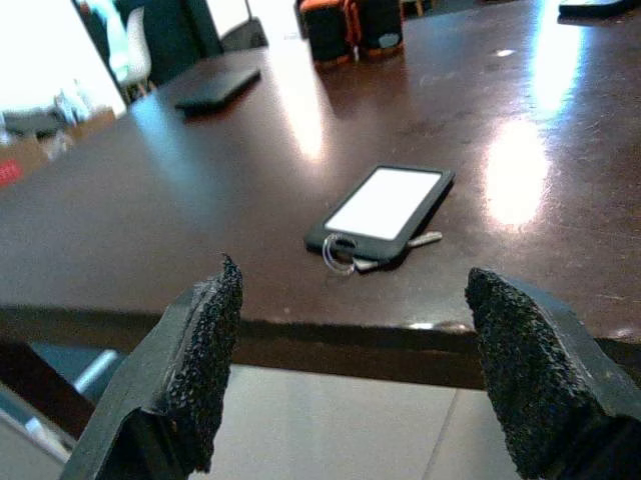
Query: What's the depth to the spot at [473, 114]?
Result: 35.7 cm
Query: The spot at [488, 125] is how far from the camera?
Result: 33.0 cm
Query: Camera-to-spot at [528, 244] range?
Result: 20.2 cm
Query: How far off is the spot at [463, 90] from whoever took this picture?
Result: 41.6 cm
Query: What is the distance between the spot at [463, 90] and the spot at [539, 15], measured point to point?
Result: 30.6 cm
